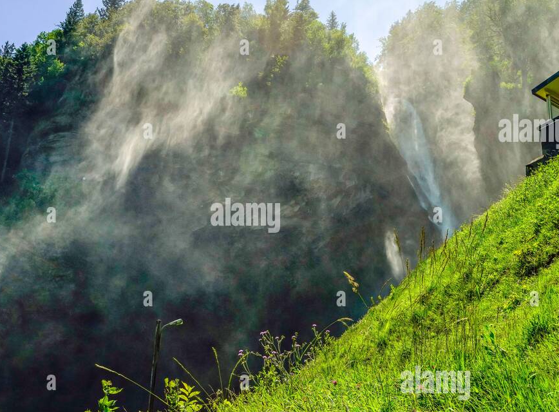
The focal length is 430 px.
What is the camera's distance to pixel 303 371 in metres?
4.97

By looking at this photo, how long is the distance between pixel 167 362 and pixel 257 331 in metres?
9.35

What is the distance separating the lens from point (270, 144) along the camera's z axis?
166ft

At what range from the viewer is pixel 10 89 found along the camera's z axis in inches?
1921

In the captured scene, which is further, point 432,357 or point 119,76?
point 119,76

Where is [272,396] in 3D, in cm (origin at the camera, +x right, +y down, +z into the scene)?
(-7, 180, 388)

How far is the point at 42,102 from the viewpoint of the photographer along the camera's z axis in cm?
4931

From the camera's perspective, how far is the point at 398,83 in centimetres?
6936

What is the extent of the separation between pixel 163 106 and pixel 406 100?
3697 cm

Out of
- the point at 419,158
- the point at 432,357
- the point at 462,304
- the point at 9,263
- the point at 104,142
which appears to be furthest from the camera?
the point at 419,158

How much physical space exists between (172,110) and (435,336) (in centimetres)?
4939

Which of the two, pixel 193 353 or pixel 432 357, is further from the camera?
pixel 193 353

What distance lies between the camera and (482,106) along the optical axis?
56.5m

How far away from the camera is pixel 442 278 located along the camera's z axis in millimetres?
6978

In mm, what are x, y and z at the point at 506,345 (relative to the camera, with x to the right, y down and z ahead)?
(1815, 1131, 3486)

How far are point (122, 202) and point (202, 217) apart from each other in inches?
342

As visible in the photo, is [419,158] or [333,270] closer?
[333,270]

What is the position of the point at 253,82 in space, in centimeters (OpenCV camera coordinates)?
(-333, -1482, 5337)

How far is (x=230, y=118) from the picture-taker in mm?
50465

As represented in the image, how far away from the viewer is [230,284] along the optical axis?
143 ft

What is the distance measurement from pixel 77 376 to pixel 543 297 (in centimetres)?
4198

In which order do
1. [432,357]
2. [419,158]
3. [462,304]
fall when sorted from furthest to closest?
[419,158], [462,304], [432,357]

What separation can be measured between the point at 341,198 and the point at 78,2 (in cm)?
4176
